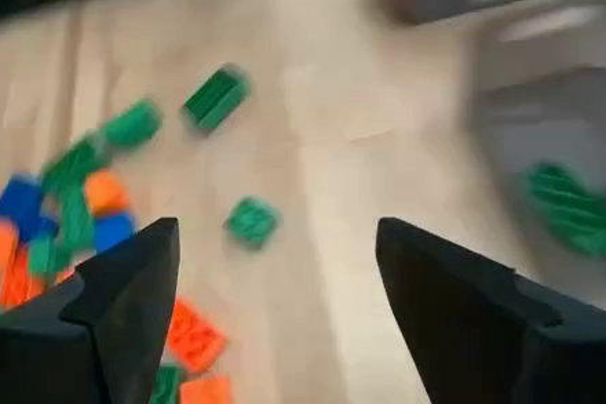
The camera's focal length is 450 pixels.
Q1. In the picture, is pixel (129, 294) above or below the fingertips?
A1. Below

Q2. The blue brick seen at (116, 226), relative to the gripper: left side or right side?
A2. Left

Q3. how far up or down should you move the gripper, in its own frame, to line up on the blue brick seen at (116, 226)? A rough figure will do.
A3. 5 in down

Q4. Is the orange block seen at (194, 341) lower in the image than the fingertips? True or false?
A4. True

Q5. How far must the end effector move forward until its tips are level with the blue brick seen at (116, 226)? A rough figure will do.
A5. 10 in

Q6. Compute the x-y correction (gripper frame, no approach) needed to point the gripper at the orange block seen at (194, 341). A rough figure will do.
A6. 2 in left / 7 in down

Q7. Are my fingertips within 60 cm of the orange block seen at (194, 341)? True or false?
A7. True

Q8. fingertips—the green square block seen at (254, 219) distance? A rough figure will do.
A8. 10 in

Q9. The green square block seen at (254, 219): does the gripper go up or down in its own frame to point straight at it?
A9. Down

